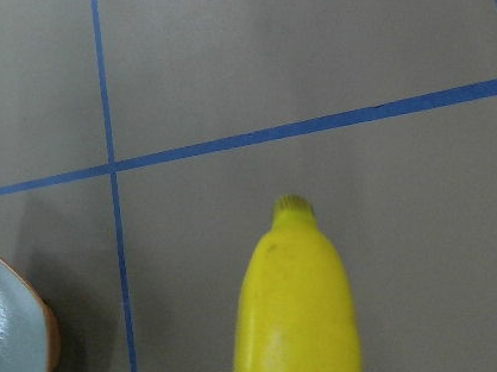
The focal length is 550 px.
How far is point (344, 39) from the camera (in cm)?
40.1
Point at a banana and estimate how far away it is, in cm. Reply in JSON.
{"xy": [296, 336], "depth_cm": 14.6}
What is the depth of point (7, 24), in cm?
71.4
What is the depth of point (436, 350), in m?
0.354
